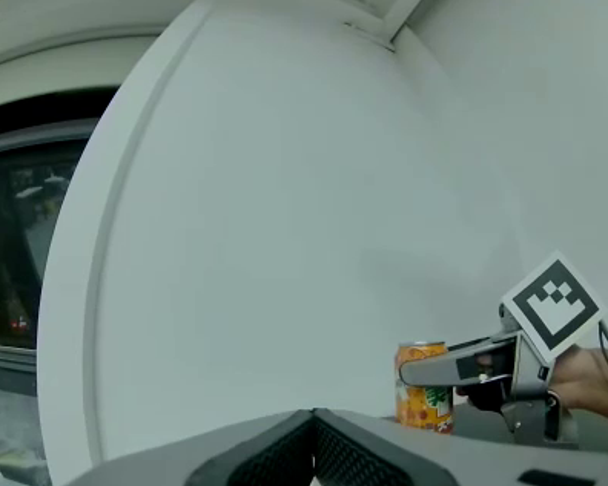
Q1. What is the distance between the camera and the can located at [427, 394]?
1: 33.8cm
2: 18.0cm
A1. 2

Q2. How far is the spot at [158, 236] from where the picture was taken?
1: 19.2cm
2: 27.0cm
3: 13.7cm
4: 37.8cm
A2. 4

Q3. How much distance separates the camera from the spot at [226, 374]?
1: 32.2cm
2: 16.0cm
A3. 1

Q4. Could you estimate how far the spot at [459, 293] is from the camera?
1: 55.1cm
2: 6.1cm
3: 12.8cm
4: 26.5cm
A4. 1

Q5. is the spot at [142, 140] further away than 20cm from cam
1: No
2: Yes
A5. 2

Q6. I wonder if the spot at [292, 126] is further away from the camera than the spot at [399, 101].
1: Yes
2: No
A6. 2

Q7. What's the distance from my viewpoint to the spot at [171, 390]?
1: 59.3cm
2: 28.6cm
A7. 2

